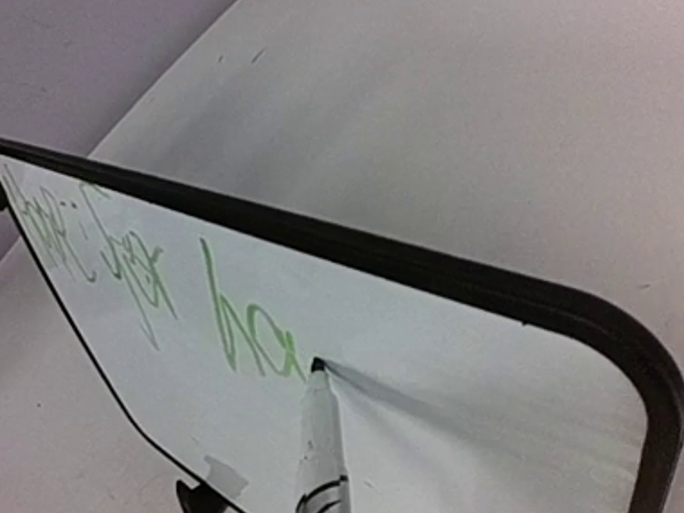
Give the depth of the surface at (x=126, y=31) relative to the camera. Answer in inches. I'd say 27.3 inches.
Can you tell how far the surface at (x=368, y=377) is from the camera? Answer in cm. About 13.2 centimetres from the camera.
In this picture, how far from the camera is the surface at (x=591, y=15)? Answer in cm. Somewhere near 45.7 centimetres.
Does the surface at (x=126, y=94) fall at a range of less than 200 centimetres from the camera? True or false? true
